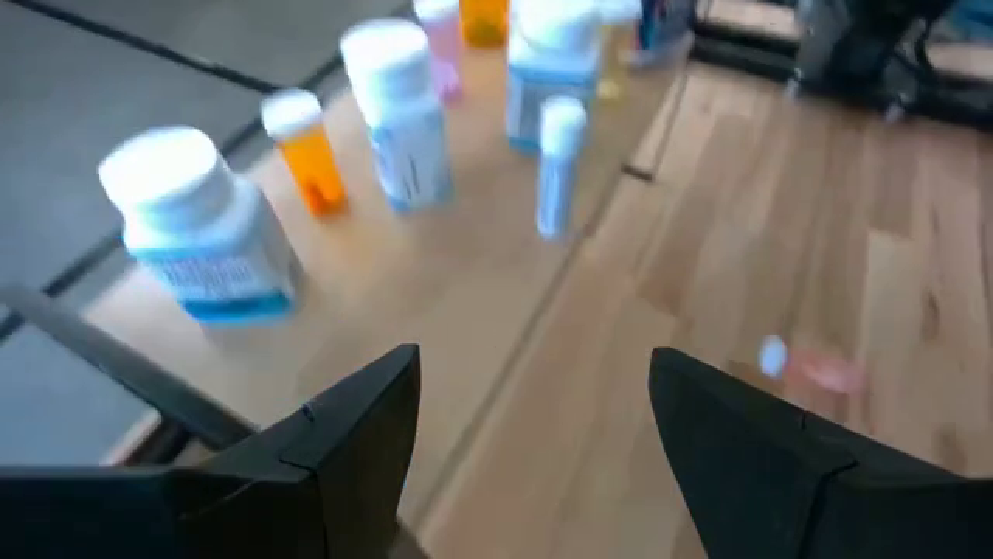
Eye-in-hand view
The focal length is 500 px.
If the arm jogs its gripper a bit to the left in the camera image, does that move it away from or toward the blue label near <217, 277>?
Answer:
Toward.
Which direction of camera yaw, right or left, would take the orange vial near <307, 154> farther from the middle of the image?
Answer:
Right.
